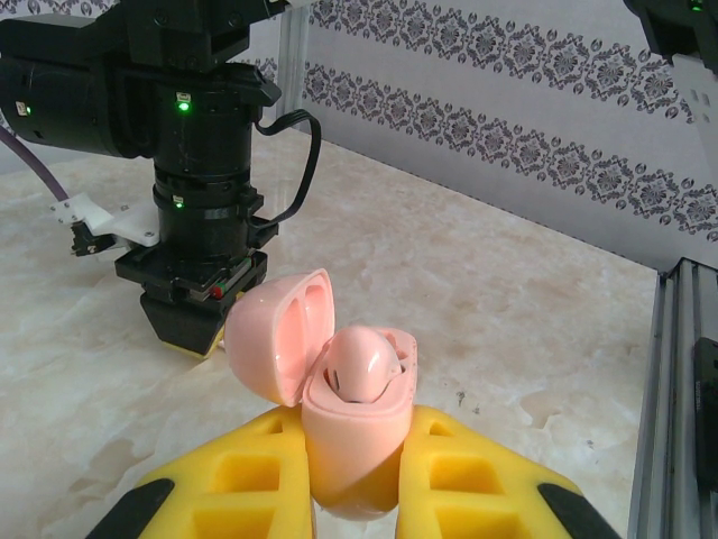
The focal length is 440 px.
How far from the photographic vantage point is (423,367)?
37.0cm

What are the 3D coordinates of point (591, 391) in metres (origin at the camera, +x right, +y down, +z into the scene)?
(0.207, 0.102, 0.376)

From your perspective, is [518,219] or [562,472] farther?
[518,219]

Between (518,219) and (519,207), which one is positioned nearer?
(518,219)

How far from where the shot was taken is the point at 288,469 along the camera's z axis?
0.220 ft

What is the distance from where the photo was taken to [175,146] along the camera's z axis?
0.781 ft

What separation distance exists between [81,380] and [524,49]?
2.208 feet

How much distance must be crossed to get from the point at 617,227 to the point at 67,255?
71.0 cm

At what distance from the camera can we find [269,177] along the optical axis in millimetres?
630

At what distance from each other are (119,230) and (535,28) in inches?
23.96

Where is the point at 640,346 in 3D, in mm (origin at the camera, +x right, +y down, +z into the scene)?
(291, 74, 440)

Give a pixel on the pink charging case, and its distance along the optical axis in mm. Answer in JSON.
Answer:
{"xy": [355, 437], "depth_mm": 73}

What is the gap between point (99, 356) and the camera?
0.327m

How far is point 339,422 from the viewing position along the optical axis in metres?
0.073

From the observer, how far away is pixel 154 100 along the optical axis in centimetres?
23.1

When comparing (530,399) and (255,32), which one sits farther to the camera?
(255,32)

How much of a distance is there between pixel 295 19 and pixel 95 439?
774mm

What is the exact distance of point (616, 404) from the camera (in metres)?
0.368
